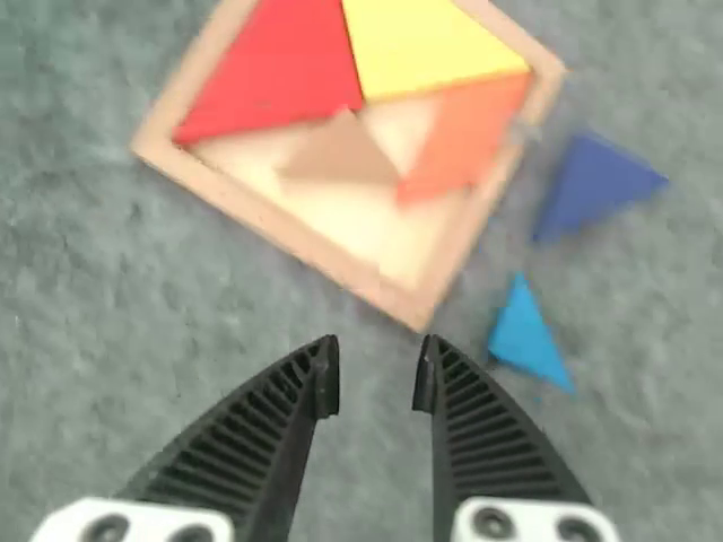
Query: How far away from the viewer does the point at [156, 176] sit? Answer in a sentence.
Result: The point at [156, 176] has a depth from the camera of 18.8 centimeters.
Query: The point at [57, 166] — depth? Answer in a sentence.
Result: Along the camera's viewing axis, the point at [57, 166] is 17.9 centimeters out.
Query: Estimate how far from the lens the point at [199, 320] is. Answer in a sentence.
Result: Along the camera's viewing axis, the point at [199, 320] is 19.1 centimeters out.
Query: What is the Euclidean distance between the point at [199, 320] and the point at [624, 504]? Answer in a sentence.
Result: The estimated distance from the point at [624, 504] to the point at [199, 320] is 20.0 centimeters.
Query: Determine whether the point at [61, 81] or the point at [624, 504] is closer to the camera. Answer in a sentence.
Result: Out of the point at [61, 81] and the point at [624, 504], closest to the camera is the point at [61, 81].
Query: Which of the point at [176, 490] and the point at [221, 136] is at the front, depth-wise? Answer in a sentence.
Result: Between the point at [176, 490] and the point at [221, 136], the one more in the foreground is the point at [176, 490].
